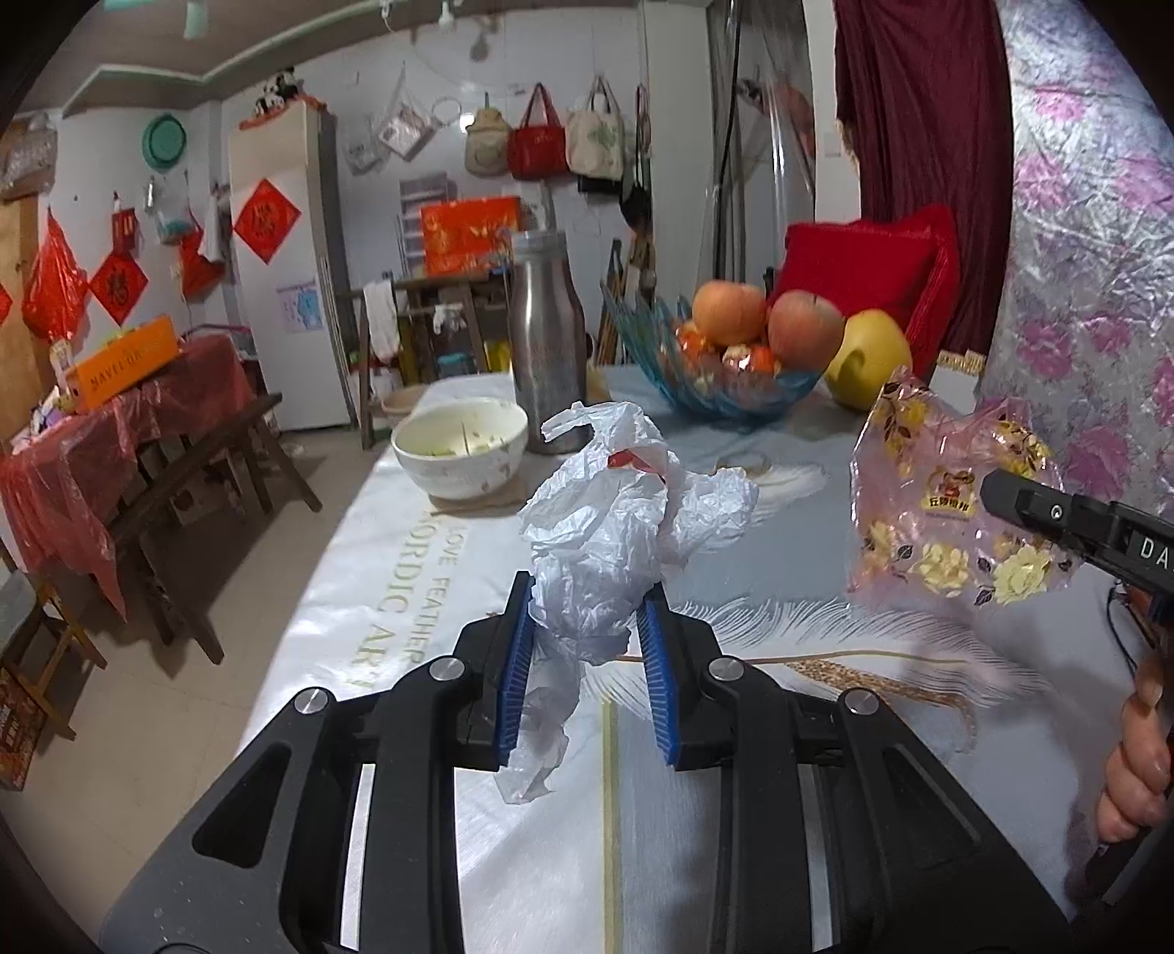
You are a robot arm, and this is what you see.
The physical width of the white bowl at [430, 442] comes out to 98 mm.
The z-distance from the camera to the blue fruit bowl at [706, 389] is 440 mm.
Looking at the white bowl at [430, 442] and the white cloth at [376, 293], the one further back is the white cloth.
